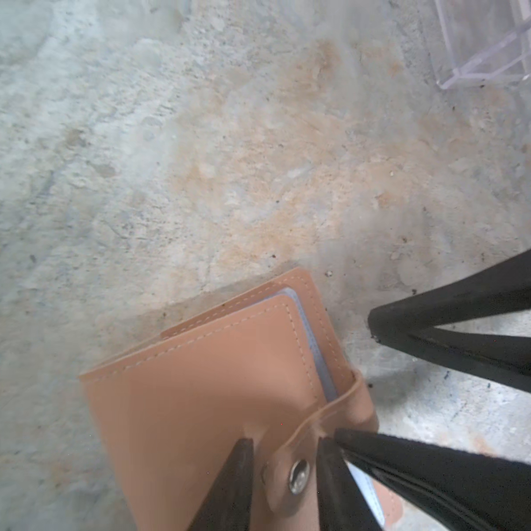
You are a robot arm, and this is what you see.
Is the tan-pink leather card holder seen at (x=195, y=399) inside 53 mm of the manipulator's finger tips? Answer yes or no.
Yes

